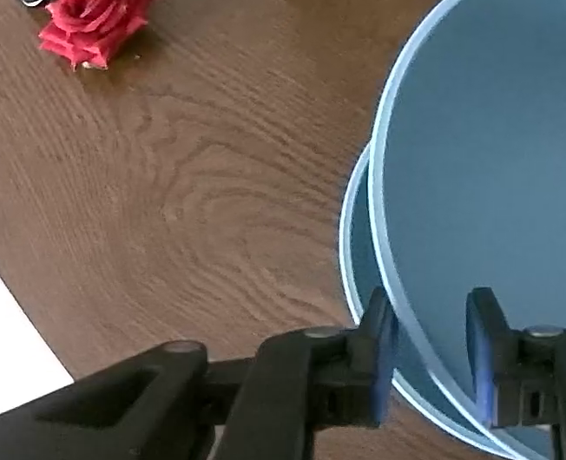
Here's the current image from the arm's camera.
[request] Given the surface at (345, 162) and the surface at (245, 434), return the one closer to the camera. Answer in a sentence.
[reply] The surface at (245, 434) is closer.
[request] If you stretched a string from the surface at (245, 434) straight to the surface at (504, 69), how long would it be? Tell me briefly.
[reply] Straight line: 14.5 cm.
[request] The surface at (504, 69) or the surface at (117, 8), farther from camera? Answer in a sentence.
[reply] It's the surface at (117, 8).
